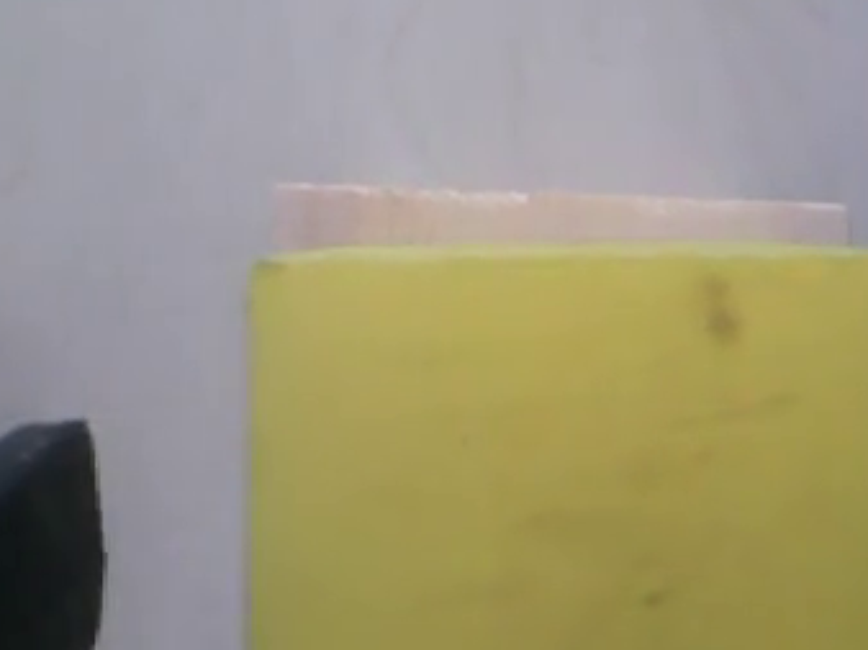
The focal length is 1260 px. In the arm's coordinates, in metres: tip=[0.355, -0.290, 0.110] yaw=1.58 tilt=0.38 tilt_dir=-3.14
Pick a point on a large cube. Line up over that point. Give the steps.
Large cube: at (561, 214)
Going straight down, the gripper lands at: (546, 523)
Error right in the image ≈ 0.003 m
Error up in the image ≈ 0.029 m
Image right, in the arm's axes = (cos(yaw), sin(yaw)) = (cos(1.58), sin(1.58)) = (-0.009, 1.000)
Image up, in the arm's axes = (-sin(yaw), cos(yaw)) = (-1.000, -0.009)
Move = error right * image right + error up * image up = 0.003 * (-0.009, 1.000) + 0.029 * (-1.000, -0.009) = (-0.029, 0.003) m
Goal = tip + move = (0.355, -0.290) + (-0.029, 0.003) = (0.326, -0.287) m
Distance to move = sqrt((-0.029)^2 + 0.003^2) = 0.029 m
Lined up already (within 0.02 m)? 0.029 >= 0.02, so no
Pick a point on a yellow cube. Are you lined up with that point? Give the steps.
Yellow cube: at (586, 556)
Going straight down, the gripper lands at: (546, 523)
Error right in the image ≈ 0.003 m
Error up in the image ≈ 0.001 m
Image right, in the arm's axes = (cos(yaw), sin(yaw)) = (cos(1.58), sin(1.58)) = (-0.009, 1.000)
Image up, in the arm's axes = (-sin(yaw), cos(yaw)) = (-1.000, -0.009)
Move = error right * image right + error up * image up = 0.003 * (-0.009, 1.000) + 0.001 * (-1.000, -0.009) = (-0.001, 0.003) m
Goal = tip + move = (0.355, -0.290) + (-0.001, 0.003) = (0.354, -0.287) m
Distance to move = sqrt((-0.001)^2 + 0.003^2) = 0.003 m
Lined up (within 0.02 m)? 0.003 < 0.02, so yes
